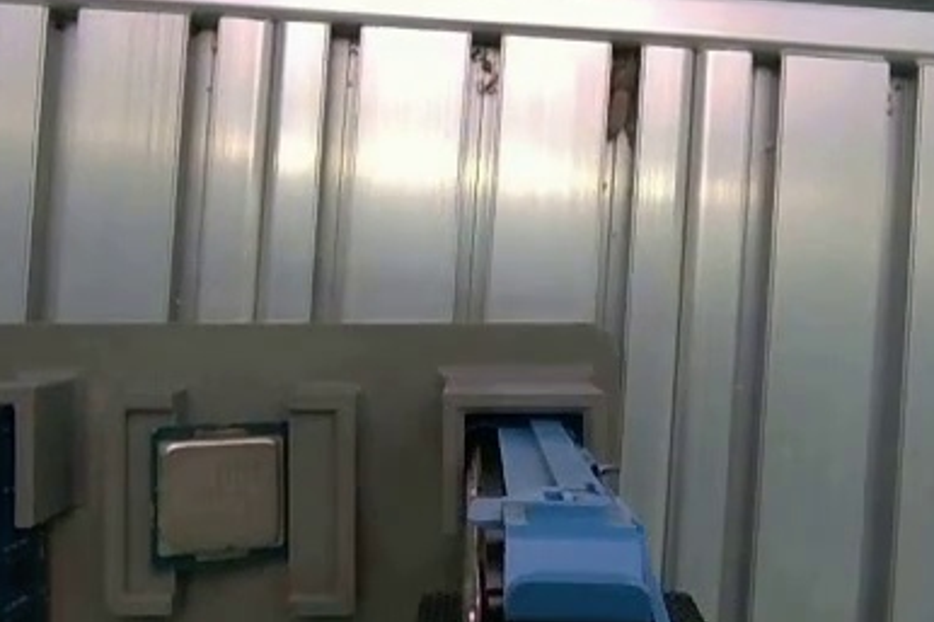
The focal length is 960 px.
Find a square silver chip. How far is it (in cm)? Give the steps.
Location: (218, 482)
Opposite edges: (217, 431), (220, 557)
Span in pixels = √((220 - 217)² + (557 - 431)²) = 126 px
Physical span ≈ 3.3 cm
Distance from the camera = focal length · physical span / span in pixels = 960 · 3.3 / 126 = 25.1 cm
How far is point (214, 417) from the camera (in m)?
0.26
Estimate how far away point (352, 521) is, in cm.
25.3
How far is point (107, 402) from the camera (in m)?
0.25
